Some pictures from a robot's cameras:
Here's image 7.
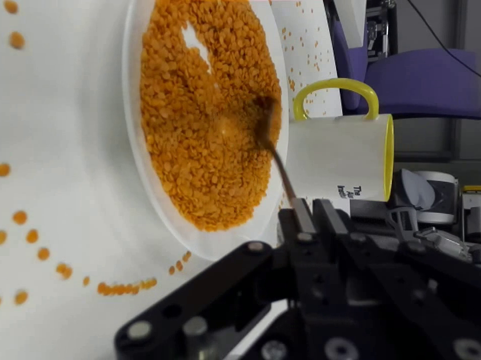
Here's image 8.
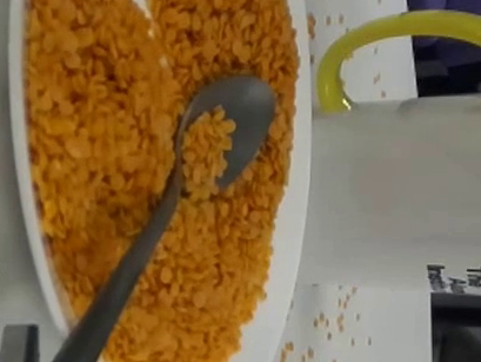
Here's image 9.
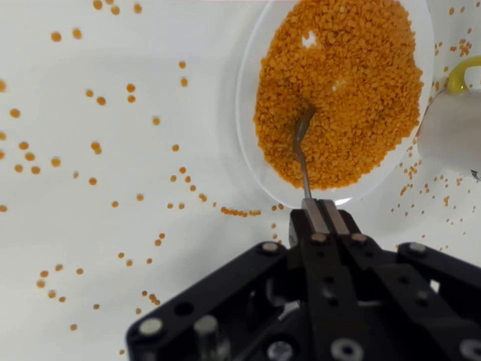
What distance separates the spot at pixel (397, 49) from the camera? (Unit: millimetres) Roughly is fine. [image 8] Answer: 570 millimeters
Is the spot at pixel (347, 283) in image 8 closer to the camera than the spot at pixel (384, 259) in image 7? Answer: no
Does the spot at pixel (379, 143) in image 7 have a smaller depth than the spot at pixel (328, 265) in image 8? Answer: yes
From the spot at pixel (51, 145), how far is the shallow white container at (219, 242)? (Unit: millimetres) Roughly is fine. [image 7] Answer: 111 millimeters
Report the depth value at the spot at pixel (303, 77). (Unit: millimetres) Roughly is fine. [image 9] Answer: 237 millimeters
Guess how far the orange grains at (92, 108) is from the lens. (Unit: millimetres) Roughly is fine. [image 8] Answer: 179 millimeters
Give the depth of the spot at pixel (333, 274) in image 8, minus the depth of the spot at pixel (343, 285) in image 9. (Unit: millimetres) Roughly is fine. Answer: 259 millimeters
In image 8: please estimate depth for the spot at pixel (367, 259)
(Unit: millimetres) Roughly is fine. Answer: 337 millimeters
